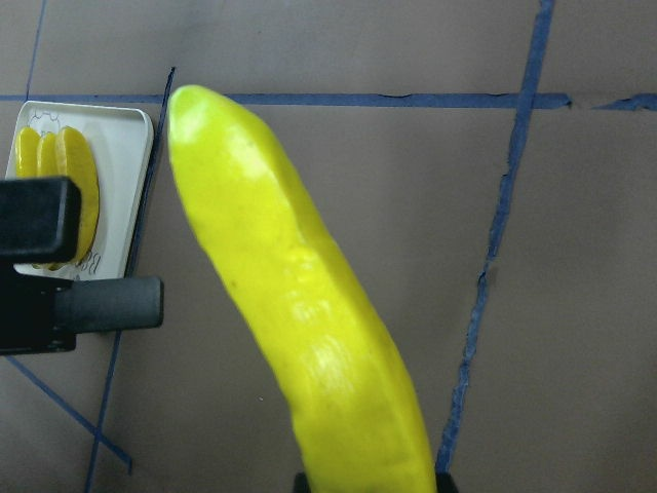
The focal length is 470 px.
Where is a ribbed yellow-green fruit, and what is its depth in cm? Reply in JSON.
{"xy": [330, 349], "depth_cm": 12.6}
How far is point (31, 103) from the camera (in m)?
0.75
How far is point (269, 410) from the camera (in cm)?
40.6
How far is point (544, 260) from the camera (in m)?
0.29
